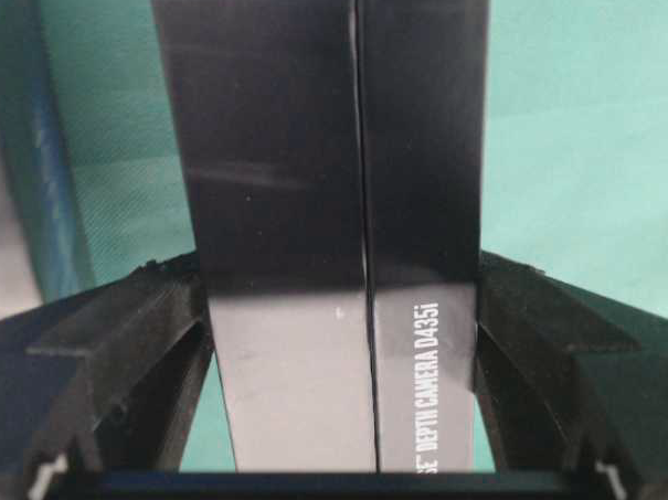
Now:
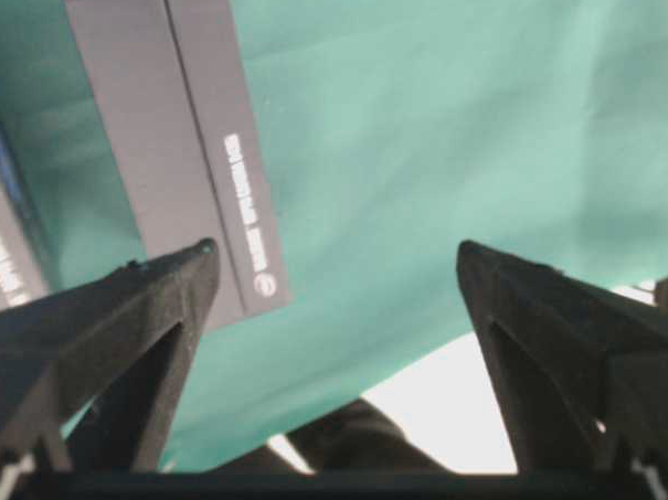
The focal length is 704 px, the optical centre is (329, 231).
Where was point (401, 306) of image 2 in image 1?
hidden
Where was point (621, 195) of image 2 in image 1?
out of view
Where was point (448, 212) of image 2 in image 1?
hidden
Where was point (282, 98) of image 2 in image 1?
hidden
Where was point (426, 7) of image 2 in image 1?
[656, 81]
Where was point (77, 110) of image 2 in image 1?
[165, 166]
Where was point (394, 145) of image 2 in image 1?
[570, 255]
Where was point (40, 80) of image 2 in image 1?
[121, 119]
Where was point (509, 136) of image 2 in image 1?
out of view
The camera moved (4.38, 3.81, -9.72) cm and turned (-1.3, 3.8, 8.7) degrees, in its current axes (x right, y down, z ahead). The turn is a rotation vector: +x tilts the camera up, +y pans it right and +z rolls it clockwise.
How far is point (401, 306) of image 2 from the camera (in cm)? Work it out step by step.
Match in image 1: hidden, so can't triangulate
Depth by eye ≈ 45.1 cm
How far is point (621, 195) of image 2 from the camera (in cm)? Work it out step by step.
Match in image 1: out of view, so can't triangulate
Depth by eye ≈ 49.2 cm
